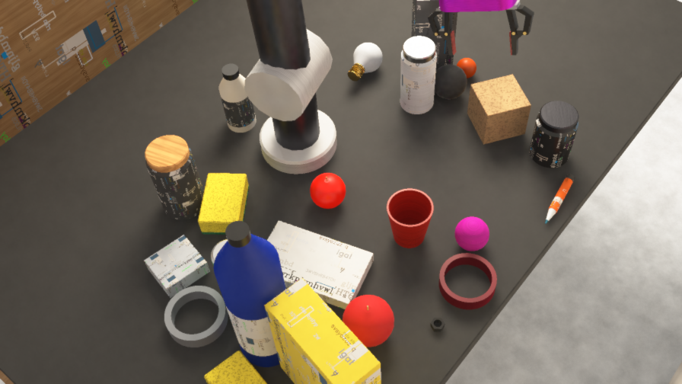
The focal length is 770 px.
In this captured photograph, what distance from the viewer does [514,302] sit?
1985 millimetres

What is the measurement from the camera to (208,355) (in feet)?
3.913

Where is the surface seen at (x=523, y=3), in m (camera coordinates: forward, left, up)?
(1.649, -0.393, 0.406)

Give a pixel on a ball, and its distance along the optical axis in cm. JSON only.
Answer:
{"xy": [450, 81], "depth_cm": 144.1}

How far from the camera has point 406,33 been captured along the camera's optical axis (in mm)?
1611

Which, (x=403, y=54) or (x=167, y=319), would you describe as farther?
(x=403, y=54)

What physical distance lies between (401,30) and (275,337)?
79.9cm

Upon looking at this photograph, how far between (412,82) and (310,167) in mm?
243

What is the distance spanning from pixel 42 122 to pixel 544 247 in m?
0.984

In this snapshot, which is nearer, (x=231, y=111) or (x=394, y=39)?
(x=231, y=111)

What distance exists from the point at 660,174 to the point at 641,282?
1.243ft

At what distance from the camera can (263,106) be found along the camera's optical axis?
4.230 ft

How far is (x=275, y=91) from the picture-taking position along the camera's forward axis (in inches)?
48.97

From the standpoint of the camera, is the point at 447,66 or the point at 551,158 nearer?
the point at 551,158

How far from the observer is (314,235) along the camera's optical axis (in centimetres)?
129.0

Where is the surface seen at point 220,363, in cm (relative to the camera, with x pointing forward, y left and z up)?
(118.4, 18.7, -26.4)

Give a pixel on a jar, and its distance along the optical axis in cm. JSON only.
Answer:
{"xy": [175, 177], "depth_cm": 124.9}

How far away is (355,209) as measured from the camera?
1.346 metres

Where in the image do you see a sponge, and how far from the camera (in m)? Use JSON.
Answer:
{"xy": [223, 202], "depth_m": 1.321}

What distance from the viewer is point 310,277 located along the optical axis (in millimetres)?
1241
